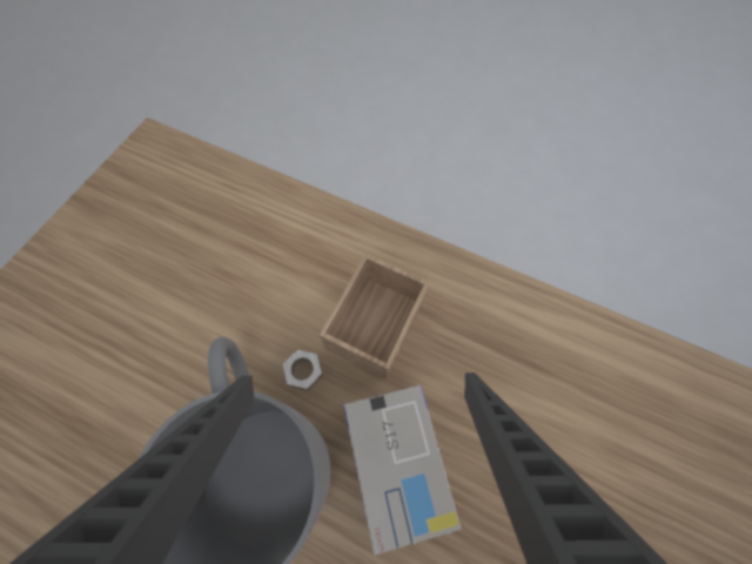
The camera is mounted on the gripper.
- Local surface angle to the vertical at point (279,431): 90 deg
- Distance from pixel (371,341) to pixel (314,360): 4.7 centimeters
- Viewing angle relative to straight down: 23 deg
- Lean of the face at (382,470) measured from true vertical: 90 deg
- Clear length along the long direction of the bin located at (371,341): 6.4 centimeters
